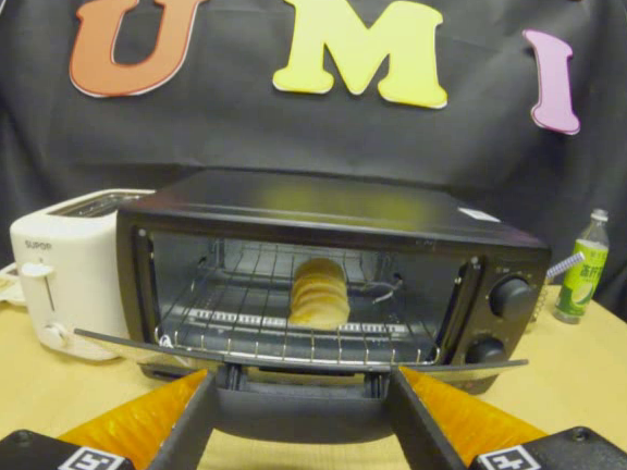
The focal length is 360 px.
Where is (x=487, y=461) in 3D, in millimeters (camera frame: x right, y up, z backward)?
(44, -63, -62)

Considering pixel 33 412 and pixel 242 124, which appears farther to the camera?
pixel 242 124

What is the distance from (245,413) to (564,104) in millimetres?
893

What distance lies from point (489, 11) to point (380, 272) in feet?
2.556

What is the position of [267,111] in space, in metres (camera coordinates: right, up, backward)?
(-0.083, 0.259, -0.611)

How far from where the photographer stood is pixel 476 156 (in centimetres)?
64.0

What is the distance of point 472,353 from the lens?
9.56 inches

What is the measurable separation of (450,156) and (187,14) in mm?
623

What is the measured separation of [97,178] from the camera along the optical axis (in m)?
0.605

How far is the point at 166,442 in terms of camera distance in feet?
0.270

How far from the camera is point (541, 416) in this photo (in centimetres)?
24.6

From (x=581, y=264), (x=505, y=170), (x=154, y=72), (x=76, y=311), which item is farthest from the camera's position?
(x=505, y=170)

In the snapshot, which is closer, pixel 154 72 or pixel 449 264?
pixel 449 264

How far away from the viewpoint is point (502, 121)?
2.066 feet

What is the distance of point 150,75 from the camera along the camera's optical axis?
22.63 inches

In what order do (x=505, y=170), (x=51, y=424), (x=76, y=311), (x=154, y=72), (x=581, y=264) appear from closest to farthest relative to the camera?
(x=51, y=424), (x=76, y=311), (x=581, y=264), (x=154, y=72), (x=505, y=170)

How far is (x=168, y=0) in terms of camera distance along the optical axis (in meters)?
0.546

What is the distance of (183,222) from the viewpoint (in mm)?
219

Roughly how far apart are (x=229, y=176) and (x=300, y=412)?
31.5cm

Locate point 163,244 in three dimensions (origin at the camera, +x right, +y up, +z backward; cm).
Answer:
(-11.5, -0.7, -25.7)

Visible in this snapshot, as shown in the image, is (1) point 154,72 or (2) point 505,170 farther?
(2) point 505,170

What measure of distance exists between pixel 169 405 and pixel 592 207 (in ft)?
3.151

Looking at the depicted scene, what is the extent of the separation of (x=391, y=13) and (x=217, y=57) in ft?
1.255
